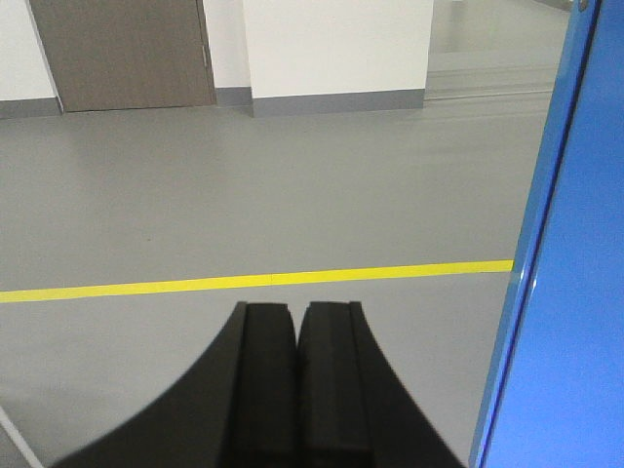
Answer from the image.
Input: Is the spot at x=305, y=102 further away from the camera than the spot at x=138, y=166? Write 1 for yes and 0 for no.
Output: 1
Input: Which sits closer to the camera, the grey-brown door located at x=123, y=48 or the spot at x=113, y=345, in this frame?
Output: spot at x=113, y=345
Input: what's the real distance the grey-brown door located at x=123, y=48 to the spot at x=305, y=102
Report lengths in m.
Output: 1.11
